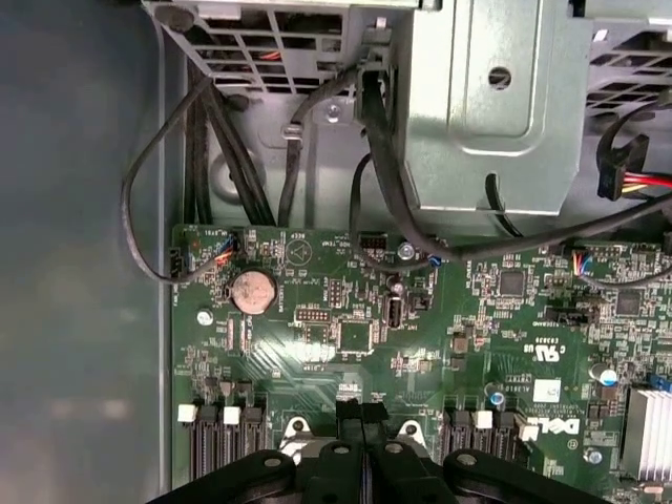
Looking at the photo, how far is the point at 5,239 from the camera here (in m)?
0.10

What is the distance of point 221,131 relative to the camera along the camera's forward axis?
7.73 inches

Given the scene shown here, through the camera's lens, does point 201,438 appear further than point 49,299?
Yes

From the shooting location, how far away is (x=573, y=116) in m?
0.11

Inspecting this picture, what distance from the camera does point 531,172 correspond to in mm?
112

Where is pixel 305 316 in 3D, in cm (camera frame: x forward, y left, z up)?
(19.9, 1.5, -2.8)

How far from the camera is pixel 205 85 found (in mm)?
175

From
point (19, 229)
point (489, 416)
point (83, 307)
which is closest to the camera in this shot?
point (19, 229)

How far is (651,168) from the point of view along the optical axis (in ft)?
0.67

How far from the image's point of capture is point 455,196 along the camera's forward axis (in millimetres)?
113

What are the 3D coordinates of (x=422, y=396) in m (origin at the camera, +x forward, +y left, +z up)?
(0.204, -0.043, -0.068)

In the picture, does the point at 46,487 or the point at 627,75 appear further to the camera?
the point at 627,75

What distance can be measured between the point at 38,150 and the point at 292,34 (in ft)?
0.26

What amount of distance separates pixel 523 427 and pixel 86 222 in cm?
19.4

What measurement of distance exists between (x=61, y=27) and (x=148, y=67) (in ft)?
0.18

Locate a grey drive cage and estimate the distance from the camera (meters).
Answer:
(482, 93), 0.110 meters

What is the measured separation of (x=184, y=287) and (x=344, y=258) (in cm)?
7.8

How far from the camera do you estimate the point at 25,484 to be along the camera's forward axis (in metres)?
0.11
